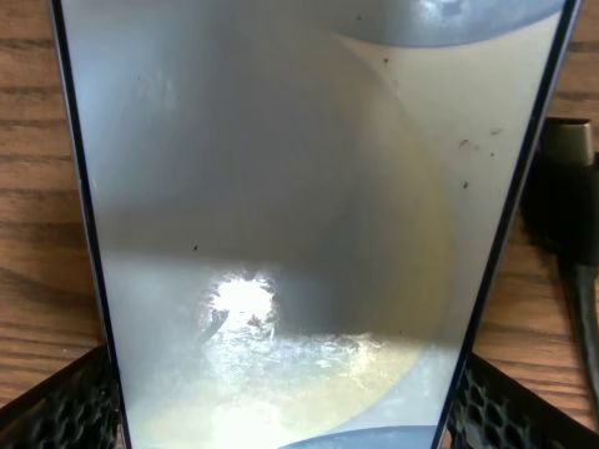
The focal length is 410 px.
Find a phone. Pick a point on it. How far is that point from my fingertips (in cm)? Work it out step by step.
Where the fingertips would meet: pixel (286, 369), depth: about 9.5 cm
Phone: pixel (305, 131), depth: about 6.4 cm
Ahead = object depth - fingertip depth = 6.4 - 9.5 = -3.1 cm
Right of the fingertips: about 0.3 cm
Down from the fingertips: about -4.9 cm
Distance = sqrt(ahead^2 + right^2 + down^2) = sqrt((-3.1)^2 + 0.3^2 + (-4.9)^2) = 5.8 cm
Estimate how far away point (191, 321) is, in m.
0.082
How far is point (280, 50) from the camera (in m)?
0.059
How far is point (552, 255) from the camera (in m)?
0.082
